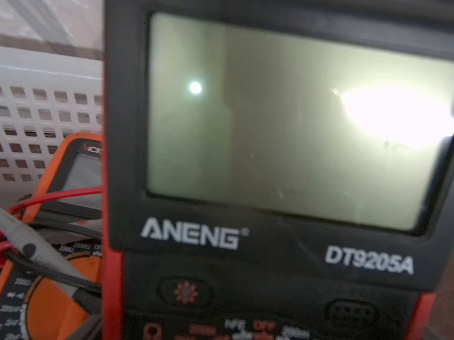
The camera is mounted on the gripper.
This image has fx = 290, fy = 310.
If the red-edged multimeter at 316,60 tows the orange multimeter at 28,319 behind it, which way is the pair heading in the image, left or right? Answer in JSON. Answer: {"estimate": "right"}
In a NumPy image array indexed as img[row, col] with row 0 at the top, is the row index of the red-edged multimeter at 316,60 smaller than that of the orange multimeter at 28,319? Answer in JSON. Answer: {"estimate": "yes"}
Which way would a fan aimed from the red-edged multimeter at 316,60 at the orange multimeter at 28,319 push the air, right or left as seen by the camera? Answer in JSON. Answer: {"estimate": "left"}
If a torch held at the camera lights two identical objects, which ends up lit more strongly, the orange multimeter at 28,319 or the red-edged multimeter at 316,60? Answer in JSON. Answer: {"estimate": "the red-edged multimeter"}
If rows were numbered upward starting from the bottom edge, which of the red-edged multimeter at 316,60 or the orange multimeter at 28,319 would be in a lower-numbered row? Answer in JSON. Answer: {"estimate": "the orange multimeter"}
